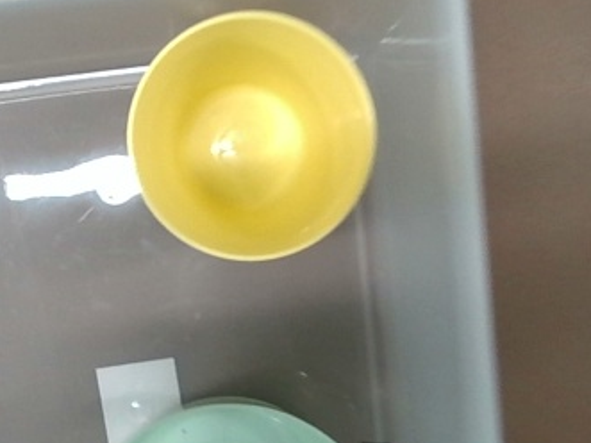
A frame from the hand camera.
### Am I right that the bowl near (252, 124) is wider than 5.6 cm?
yes

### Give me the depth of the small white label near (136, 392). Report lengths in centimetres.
30.9 cm

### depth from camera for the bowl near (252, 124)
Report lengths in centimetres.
29.7 cm

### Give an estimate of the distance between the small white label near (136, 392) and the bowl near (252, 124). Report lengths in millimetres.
129 mm

